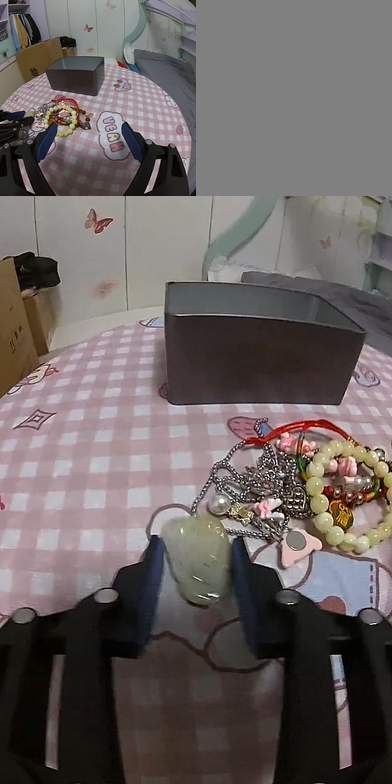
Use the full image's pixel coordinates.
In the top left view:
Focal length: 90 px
In terms of distance to the camera, which is greater: the open dark metal box at 74,81 or the surface at 120,126? The open dark metal box at 74,81
From where this photo was taken, how far away is the pale green jade pendant at 30,113 (centimeters)? No need to be exact. 17 cm
Is the cardboard box at 39,60 or the surface at 162,132 the nearer one? The surface at 162,132
